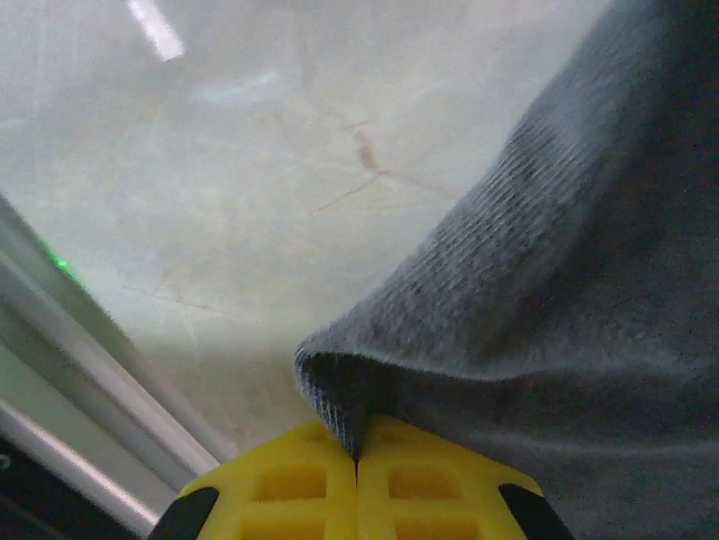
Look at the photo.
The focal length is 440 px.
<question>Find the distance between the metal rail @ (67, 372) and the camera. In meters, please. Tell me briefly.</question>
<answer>It's roughly 0.093 meters from the lens.</answer>
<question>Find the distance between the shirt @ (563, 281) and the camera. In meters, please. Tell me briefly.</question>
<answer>It's roughly 0.070 meters from the lens.</answer>
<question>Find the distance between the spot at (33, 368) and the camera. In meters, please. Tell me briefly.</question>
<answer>It's roughly 0.092 meters from the lens.</answer>
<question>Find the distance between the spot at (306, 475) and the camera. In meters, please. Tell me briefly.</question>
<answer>It's roughly 0.070 meters from the lens.</answer>
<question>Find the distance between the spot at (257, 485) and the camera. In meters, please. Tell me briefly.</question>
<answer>It's roughly 0.065 meters from the lens.</answer>
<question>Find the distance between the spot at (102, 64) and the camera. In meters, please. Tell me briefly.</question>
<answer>It's roughly 0.058 meters from the lens.</answer>
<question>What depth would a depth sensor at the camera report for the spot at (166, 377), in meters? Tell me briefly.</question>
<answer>Roughly 0.089 meters from the viewpoint.</answer>
